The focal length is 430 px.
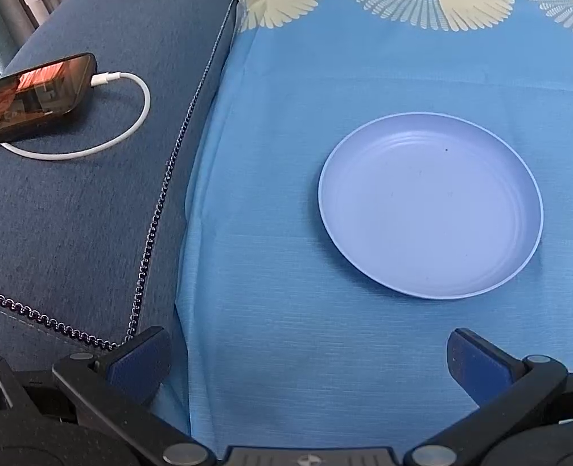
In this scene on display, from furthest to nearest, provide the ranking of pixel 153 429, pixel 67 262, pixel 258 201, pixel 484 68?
1. pixel 484 68
2. pixel 258 201
3. pixel 67 262
4. pixel 153 429

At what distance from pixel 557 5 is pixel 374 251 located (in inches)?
21.72

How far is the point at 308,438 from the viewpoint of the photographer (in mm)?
285

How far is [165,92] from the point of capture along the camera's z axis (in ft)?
1.23

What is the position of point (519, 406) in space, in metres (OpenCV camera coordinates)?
(0.046, 0.035, 0.070)

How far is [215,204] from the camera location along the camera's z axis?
390mm

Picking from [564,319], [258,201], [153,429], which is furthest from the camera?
[258,201]

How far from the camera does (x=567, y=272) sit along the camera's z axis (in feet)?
1.01

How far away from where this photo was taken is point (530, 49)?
0.47 meters

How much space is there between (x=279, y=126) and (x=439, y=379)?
29.7 centimetres

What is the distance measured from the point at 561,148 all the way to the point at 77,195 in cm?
45.8

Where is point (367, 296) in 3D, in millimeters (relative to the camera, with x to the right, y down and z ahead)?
(64, 51, 331)

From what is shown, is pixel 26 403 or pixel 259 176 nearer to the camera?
pixel 26 403

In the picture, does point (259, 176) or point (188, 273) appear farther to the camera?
point (259, 176)

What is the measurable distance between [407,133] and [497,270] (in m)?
0.17

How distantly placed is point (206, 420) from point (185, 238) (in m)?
0.15

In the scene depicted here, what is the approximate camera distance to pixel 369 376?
0.986 feet

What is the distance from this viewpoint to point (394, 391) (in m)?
0.29

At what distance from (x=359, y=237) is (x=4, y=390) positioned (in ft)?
1.01

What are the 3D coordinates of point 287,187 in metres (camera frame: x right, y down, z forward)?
(0.000, -0.043, 0.398)

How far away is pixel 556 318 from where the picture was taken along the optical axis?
291mm

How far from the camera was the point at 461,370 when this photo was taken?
124 mm

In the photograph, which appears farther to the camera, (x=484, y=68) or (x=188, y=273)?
(x=484, y=68)
